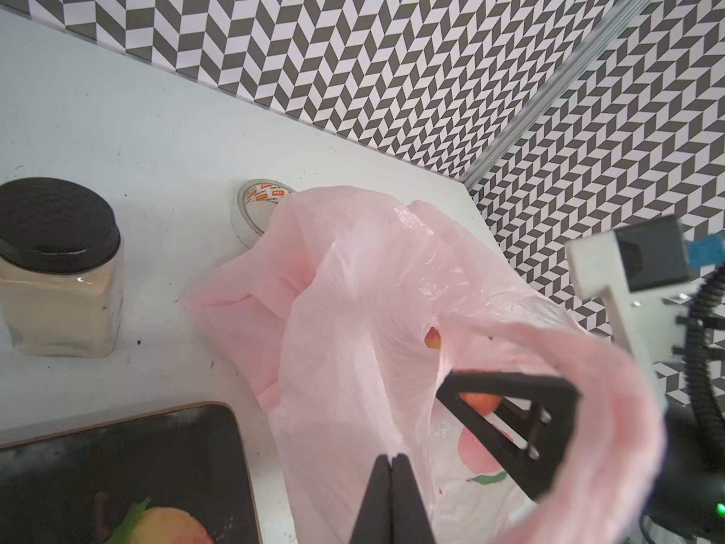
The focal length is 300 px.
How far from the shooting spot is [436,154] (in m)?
0.705

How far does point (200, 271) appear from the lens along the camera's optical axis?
0.286m

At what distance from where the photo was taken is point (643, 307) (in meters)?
0.151

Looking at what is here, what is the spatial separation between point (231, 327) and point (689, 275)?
28.9cm

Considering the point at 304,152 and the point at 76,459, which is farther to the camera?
the point at 304,152

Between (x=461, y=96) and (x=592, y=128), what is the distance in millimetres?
279

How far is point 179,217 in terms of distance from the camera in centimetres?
30.6

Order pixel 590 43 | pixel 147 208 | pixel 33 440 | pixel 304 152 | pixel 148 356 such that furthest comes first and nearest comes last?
pixel 590 43 > pixel 304 152 > pixel 147 208 > pixel 148 356 > pixel 33 440

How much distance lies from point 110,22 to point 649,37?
2.705 ft

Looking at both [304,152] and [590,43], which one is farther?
[590,43]

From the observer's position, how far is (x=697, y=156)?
497 mm

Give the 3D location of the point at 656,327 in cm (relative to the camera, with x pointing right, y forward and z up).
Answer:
(15.6, 15.1, -2.7)

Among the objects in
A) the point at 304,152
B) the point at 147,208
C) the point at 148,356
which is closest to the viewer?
the point at 148,356

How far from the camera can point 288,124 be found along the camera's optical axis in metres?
0.489

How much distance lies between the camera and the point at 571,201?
2.115 feet

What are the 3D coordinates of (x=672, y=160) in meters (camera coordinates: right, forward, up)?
(0.548, 0.521, 0.186)

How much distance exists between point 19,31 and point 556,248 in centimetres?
85.0

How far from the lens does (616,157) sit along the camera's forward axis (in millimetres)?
582

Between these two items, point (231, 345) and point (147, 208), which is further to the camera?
point (147, 208)

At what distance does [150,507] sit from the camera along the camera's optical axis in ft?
0.571

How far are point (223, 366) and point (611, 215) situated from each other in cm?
72.2

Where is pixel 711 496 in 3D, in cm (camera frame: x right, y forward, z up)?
(16.3, 12.4, -9.8)

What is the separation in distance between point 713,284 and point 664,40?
653 mm
